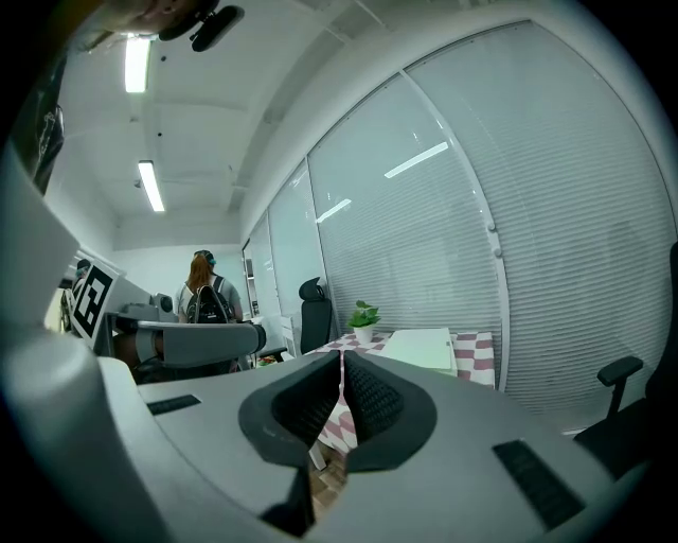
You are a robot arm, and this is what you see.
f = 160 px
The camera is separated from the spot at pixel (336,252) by 1.200 m.
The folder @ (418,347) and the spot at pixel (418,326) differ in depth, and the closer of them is the folder @ (418,347).
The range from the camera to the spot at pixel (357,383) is 0.085 m.
